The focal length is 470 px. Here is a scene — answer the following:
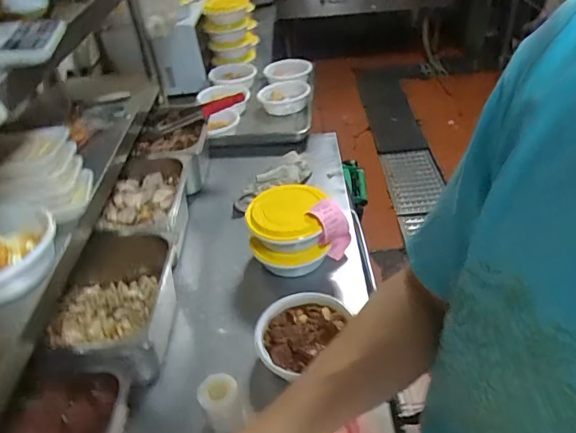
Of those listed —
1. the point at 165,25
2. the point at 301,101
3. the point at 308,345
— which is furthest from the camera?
the point at 301,101

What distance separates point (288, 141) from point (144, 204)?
1.601ft

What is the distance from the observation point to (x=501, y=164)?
0.303 meters

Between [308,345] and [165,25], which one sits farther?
[165,25]

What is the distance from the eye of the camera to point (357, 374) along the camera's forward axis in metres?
0.383

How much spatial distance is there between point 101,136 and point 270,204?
1.327 feet

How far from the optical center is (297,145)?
1.367 meters

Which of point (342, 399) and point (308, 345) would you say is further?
point (308, 345)

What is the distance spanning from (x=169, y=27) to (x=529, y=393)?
53.81 inches

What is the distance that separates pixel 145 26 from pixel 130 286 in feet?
2.274

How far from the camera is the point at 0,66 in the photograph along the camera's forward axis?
631 millimetres

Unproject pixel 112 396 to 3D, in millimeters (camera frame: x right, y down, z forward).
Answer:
(-278, 284, 743)

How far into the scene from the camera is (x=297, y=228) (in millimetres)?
886

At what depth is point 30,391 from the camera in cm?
68.8

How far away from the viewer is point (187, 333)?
34.03 inches

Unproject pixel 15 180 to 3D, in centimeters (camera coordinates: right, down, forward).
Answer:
(-42.1, -5.6, 72.7)

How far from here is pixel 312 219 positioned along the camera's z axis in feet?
2.919

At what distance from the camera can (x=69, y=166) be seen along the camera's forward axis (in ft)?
2.605

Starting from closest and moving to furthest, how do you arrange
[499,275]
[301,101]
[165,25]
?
[499,275] < [165,25] < [301,101]

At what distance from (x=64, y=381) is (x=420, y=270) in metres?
0.574

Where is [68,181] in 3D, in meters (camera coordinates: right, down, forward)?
(-0.370, -0.058, 0.791)

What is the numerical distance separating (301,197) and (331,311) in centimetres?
24.4

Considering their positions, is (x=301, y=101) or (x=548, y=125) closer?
(x=548, y=125)
